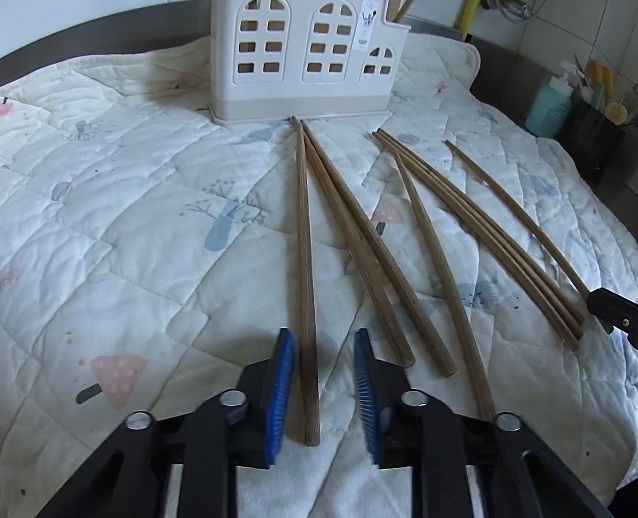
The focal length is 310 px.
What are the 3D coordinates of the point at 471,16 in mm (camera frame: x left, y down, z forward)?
(-257, -411, 366)

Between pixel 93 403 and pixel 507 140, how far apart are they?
1.557 feet

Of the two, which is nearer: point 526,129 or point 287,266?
point 287,266

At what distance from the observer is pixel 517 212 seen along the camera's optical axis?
8.92 inches

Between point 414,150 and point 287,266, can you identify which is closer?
point 287,266

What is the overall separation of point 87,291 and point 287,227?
0.389ft

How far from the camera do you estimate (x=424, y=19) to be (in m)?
0.363

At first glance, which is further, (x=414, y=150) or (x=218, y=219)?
(x=414, y=150)

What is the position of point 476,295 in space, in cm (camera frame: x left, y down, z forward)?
(-9.1, 2.1, 16.5)

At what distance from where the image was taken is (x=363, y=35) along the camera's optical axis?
0.769 feet

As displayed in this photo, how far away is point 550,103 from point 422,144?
35.0 centimetres

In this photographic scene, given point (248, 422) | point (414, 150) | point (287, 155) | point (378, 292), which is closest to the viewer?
point (248, 422)

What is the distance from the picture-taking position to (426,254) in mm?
180

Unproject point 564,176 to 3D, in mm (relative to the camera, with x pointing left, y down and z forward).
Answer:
(-317, -107, 305)

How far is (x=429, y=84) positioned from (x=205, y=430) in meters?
0.519

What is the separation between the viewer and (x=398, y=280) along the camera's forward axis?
6.34 inches

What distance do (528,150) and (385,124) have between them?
21.3 centimetres

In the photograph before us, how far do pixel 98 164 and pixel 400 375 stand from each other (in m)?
0.256

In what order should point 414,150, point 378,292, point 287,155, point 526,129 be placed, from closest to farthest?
point 378,292 < point 287,155 < point 414,150 < point 526,129

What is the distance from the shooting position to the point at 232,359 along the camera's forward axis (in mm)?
124

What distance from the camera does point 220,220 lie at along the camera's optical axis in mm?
176

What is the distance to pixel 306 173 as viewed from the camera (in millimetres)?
215

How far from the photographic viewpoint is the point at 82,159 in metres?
0.203
